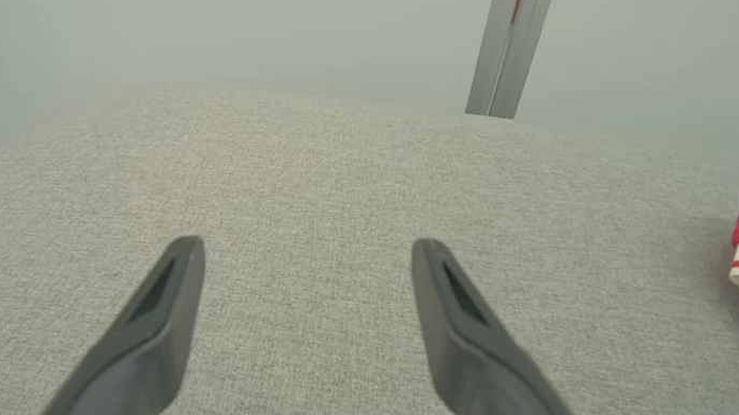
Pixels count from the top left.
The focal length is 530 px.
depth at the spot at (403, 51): 29.7 inches
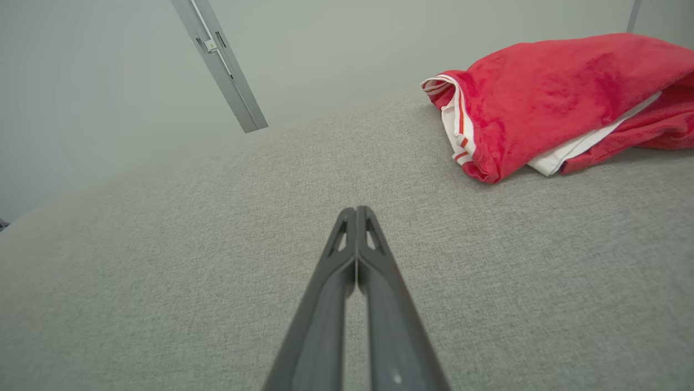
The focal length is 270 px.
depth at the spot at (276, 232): 9.5 inches
